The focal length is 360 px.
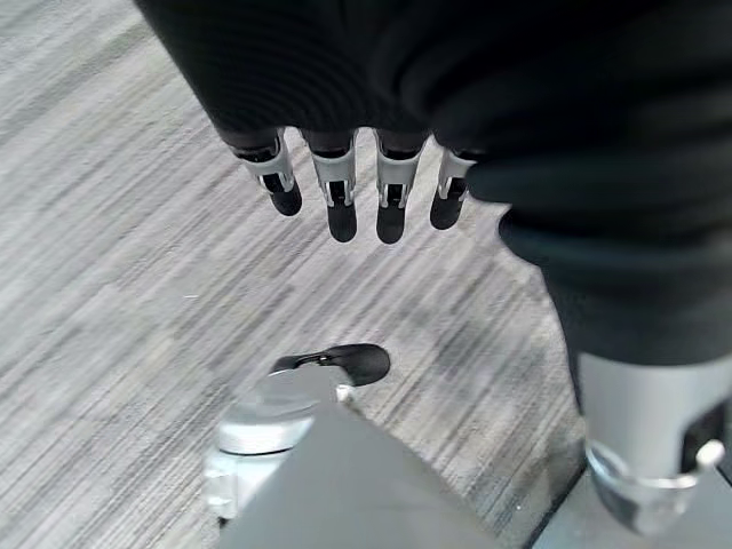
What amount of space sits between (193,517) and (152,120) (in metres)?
0.538

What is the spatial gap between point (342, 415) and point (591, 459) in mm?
135

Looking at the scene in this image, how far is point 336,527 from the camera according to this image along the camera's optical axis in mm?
126

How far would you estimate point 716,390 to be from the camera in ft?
0.224

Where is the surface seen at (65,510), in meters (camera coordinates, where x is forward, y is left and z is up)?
(0.420, 0.364, -0.258)

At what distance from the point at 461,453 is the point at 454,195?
47.6cm

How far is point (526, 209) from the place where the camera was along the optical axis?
0.063m

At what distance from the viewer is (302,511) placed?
0.134 metres

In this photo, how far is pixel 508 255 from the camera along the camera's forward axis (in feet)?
1.898

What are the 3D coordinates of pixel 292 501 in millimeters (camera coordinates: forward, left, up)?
(140, 31, -82)

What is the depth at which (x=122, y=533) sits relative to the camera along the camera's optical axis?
429 millimetres

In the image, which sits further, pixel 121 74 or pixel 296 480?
pixel 121 74

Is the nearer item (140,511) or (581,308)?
(581,308)

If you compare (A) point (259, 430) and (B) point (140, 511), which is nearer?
(A) point (259, 430)

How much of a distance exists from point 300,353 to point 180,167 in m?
0.314

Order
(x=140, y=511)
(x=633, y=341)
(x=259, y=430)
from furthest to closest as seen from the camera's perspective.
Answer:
(x=140, y=511) → (x=259, y=430) → (x=633, y=341)

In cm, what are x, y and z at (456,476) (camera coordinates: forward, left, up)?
(51.4, -12.5, -26.4)

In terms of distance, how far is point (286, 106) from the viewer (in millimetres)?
77

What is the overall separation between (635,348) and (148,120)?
62.3 cm

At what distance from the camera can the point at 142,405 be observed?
453mm

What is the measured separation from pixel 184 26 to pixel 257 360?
0.468 metres

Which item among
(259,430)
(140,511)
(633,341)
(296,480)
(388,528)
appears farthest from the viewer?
(140,511)

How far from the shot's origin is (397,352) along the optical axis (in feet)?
1.724
